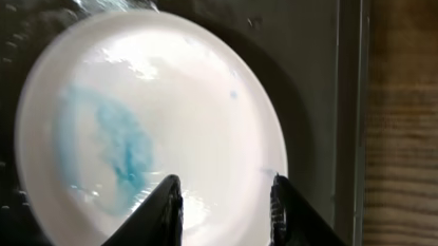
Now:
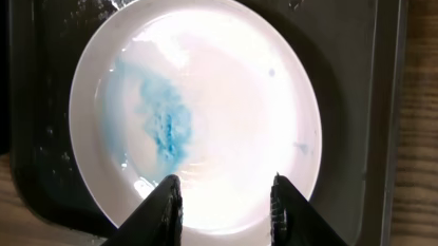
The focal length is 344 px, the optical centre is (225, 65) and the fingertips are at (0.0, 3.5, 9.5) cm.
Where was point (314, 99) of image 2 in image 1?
[277, 122]
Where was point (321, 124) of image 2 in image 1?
[285, 146]
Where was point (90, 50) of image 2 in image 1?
[36, 75]
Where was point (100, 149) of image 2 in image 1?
[55, 180]
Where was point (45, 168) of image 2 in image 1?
out of view
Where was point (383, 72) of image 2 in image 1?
[348, 91]
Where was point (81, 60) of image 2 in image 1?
[26, 87]
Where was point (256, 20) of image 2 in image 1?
[215, 42]
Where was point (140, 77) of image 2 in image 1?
[95, 103]
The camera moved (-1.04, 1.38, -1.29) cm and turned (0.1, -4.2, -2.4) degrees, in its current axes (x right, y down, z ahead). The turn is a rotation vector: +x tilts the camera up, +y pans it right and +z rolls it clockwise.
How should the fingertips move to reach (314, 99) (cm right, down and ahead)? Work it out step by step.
Same point in image 1: (277, 122)
Lens distortion: small
Without the rotation = (277, 122) rotated by (-0.1, 4.2, 2.4) degrees = (301, 126)
Shift in y = 126 - 99 = 27 px
Pixels from centre = 126 - 65 = 61 px
Depth = (focal length · move down - pixels from centre · move ahead) / shift = (344 · 1.38 - 61 · (-1.29)) / 27 = (474.72 - (-78.69)) / 27 = 553.41 / 27 = 20.5 cm
Right of the camera = (x - centre x) · depth / focal length = (314 - 225) · 20.5 / 344 = 5.3 cm
Down from the camera = (y - centre y) · depth / focal length = (99 - 65) · 20.5 / 344 = 2.0 cm
From the fingertips = (right, down, depth) - fingertips = (5.3, 2.0, 20.5) - (0.0, 3.5, 9.5) = (5.3, -1.5, 11.0) cm
Would closing now pinch that exact spot? no
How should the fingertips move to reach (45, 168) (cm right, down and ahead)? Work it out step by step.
Same point in image 1: out of view, so can't triangulate
Depth ≈ 29.8 cm
Right of the camera ≈ -15.8 cm
Down from the camera ≈ 9.0 cm
From the fingertips = (right, down, depth) - fingertips = (-15.8, 9.0, 29.8) - (0.0, 3.5, 9.5) = (-15.8, 5.5, 20.3) cm
Would closing now pinch that exact spot? no
